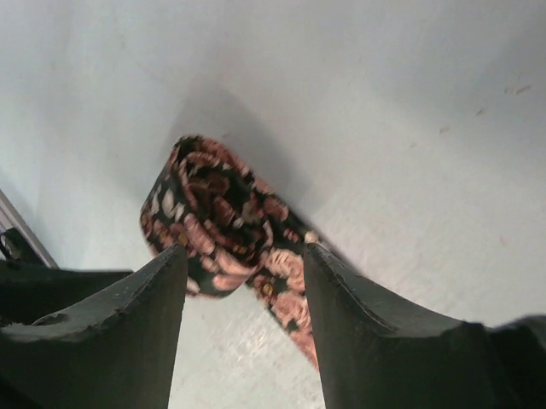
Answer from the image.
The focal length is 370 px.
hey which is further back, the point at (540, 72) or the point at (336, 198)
the point at (336, 198)
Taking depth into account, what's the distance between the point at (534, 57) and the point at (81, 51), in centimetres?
30.8 cm
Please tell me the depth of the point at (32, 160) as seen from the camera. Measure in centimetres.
39.5 cm
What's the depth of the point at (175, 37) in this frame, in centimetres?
23.9 cm
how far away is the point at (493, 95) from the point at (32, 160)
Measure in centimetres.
43.4 cm
